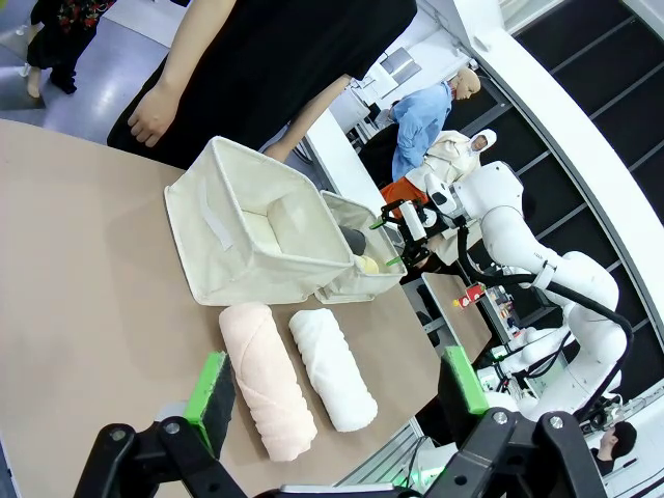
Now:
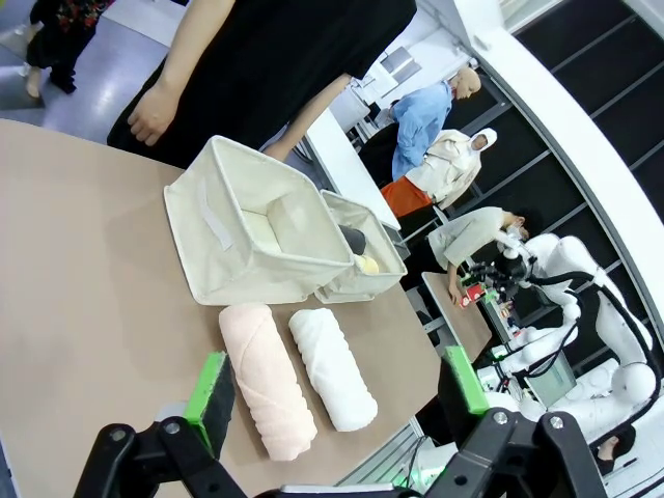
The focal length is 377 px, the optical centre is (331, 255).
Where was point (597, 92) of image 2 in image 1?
[596, 93]
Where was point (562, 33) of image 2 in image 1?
[562, 34]
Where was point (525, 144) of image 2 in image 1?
[525, 145]
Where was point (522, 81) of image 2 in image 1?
[522, 82]
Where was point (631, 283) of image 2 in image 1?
[631, 284]
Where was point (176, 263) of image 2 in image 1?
[177, 263]
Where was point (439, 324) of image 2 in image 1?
[439, 324]
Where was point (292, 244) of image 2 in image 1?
[292, 244]
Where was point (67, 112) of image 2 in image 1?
[68, 113]
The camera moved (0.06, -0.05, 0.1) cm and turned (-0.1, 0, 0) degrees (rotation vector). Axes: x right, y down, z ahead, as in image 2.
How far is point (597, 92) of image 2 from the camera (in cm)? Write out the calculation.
Match in image 1: (596, 93)
Lens distortion: too large to triangulate
Depth by eye: about 314.2 cm
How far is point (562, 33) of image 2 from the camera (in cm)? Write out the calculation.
Match in image 1: (562, 34)
Lens distortion: too large to triangulate
Depth by eye: about 322.5 cm
